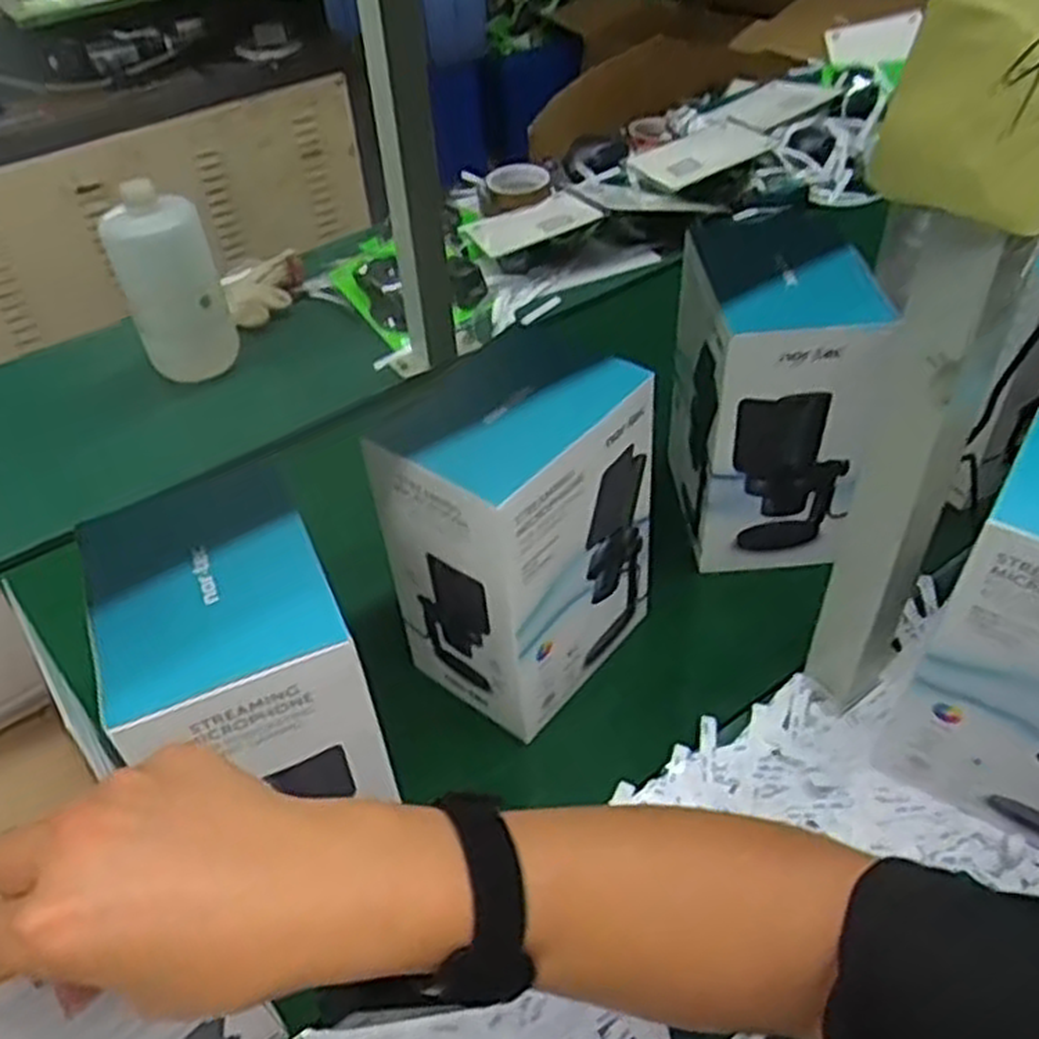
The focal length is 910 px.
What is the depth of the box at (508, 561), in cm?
63.5
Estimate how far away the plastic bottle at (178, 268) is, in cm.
93.6
